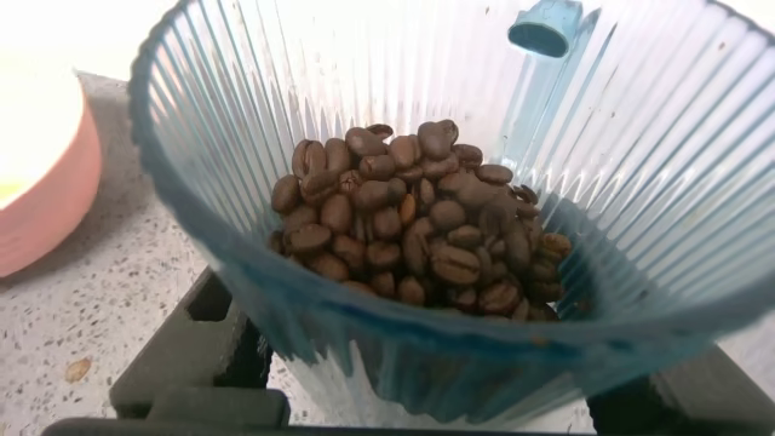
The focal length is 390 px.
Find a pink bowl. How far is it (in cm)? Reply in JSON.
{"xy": [44, 211], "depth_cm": 18.1}
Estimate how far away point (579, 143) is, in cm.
12.9
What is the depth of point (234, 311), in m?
0.082
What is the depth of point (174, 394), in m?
0.062
